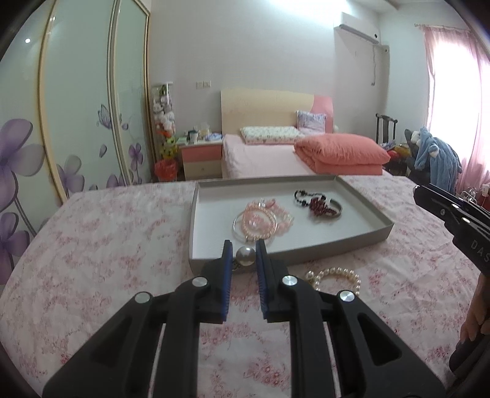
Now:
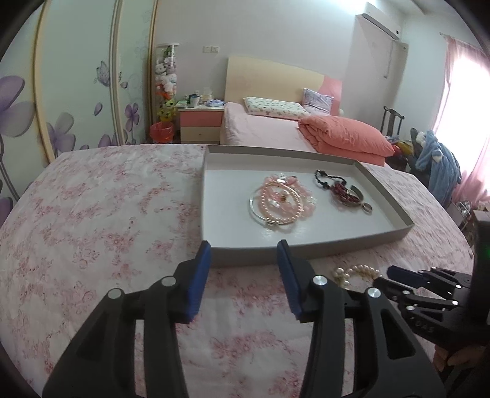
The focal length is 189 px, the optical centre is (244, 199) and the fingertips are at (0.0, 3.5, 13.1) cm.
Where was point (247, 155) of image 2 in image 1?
[233, 186]
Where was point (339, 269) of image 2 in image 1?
[310, 272]
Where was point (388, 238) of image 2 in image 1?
[367, 241]
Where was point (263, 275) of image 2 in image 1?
[241, 281]
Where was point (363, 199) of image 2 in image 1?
[341, 210]
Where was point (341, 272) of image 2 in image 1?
[311, 275]
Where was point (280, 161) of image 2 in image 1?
[262, 187]
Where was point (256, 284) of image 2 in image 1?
[235, 288]
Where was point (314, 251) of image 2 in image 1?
[287, 257]
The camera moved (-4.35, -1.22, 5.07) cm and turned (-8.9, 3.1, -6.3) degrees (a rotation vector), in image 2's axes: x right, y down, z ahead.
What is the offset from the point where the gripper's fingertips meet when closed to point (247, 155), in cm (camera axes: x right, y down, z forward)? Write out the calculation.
In image 1: (233, 186)
Lens distortion: small
Without the rotation = (233, 186) rotated by (8.9, -3.1, 6.3) degrees = (225, 154)
Parallax in x = 225 - 247 = -22 px
Pixels from centre = 225 - 244 = -19 px
Depth = (focal length × move right - pixels from centre × move ahead) / parallax = (189 × (-4.35) - (-19) × 5.07) / (-22) = (-822.15 - (-96.33)) / (-22) = -725.82 / (-22) = 33.0 cm
Right of the camera ≈ 0.6 cm
Down from the camera ≈ -8.0 cm
Offset = (right, down, depth) - fingertips = (0.6, -8.0, 33.0) - (0.0, 3.5, 13.1) = (0.6, -11.5, 19.9) cm
Between the fingers? no
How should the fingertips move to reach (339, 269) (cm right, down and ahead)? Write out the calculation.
In image 1: (310, 272)
Lens distortion: too large to triangulate
Depth by eye ≈ 17.7 cm
Right of the camera ≈ 10.4 cm
Down from the camera ≈ 7.7 cm
Offset = (right, down, depth) - fingertips = (10.4, 7.7, 17.7) - (0.0, 3.5, 13.1) = (10.4, 4.2, 4.6) cm
Between the fingers? no
